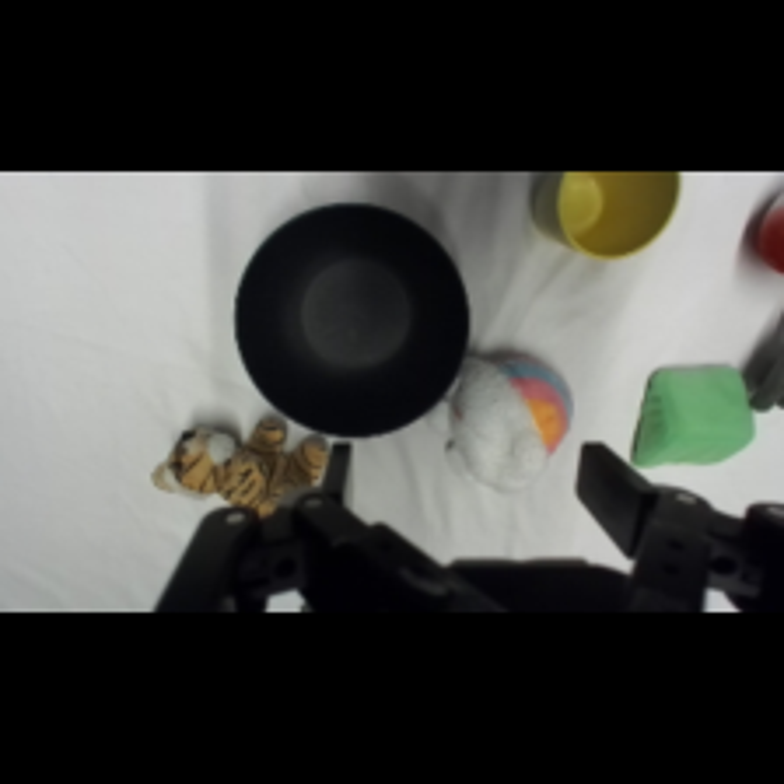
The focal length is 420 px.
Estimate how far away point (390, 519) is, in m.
0.44
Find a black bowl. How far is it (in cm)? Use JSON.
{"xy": [351, 323], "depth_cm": 37.7}
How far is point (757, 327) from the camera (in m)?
0.39
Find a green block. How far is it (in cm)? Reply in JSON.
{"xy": [701, 414], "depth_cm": 38.0}
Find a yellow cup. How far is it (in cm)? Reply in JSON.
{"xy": [607, 215], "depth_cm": 33.8}
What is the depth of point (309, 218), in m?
0.30
